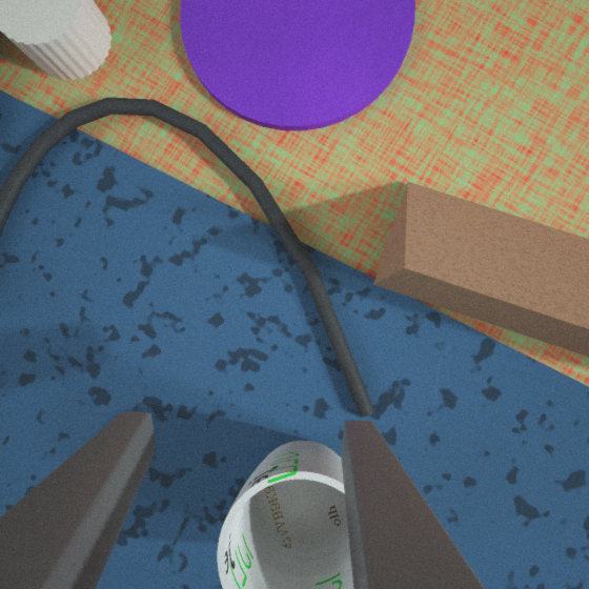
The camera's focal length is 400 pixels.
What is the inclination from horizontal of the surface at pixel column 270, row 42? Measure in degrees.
0°
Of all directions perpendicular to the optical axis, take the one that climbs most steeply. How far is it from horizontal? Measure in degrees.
4°
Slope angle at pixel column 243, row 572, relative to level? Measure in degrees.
86°
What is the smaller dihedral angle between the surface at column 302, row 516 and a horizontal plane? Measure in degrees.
0°
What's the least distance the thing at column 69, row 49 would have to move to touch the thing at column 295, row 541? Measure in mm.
164 millimeters
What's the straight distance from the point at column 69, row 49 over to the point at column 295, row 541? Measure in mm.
199 millimeters
